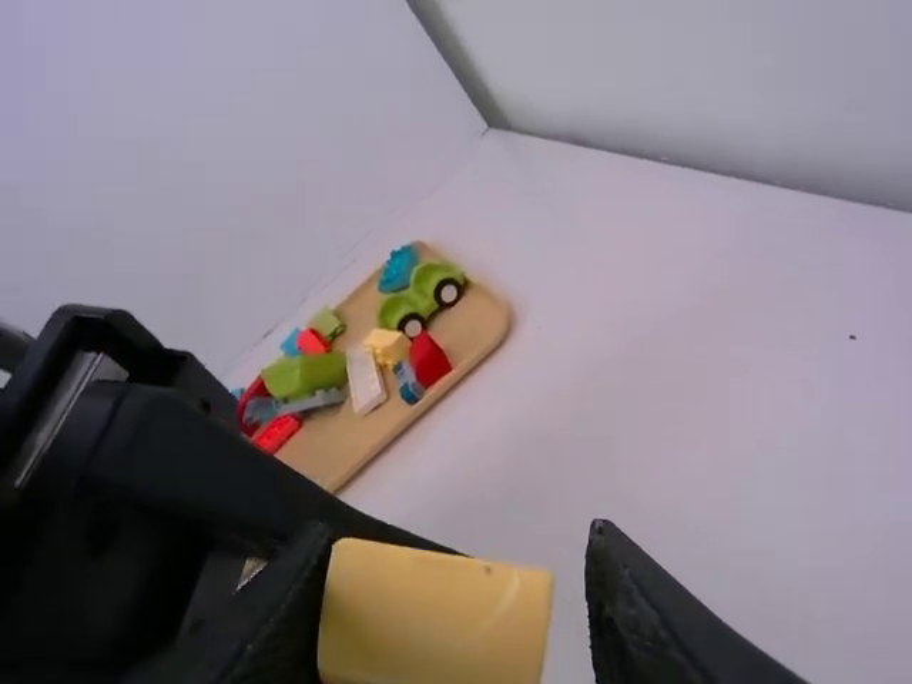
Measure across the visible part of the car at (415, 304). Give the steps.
Physical span ≈ 8.5 cm
Endpoints: (392, 328), (454, 266)
Apparent span = sqrt((454 - 392)^2 + (328 - 266)^2) = 88 px
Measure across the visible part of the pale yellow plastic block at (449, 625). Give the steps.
Physical span ≈ 3.2 cm
Endpoints: (322, 609), (547, 639)
Apparent span = sqrt((547 - 322)^2 + (639 - 609)^2) = 227 px
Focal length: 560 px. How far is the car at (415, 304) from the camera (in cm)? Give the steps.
Distance = focal length * physical span / apparent span = 560 * 8.5 / 88 = 54.1 cm
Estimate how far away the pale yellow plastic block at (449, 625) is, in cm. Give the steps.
Distance = focal length * physical span / apparent span = 560 * 3.2 / 227 = 7.9 cm
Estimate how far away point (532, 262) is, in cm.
52.3
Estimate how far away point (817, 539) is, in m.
0.249
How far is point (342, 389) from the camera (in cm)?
55.9
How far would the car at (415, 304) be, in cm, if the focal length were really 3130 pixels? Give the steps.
Distance = focal length * physical span / apparent span = 3130 * 8.5 / 88 = 302.3 cm
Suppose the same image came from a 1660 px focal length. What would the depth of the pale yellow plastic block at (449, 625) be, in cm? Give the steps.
Distance = focal length * physical span / apparent span = 1660 * 3.2 / 227 = 23.4 cm
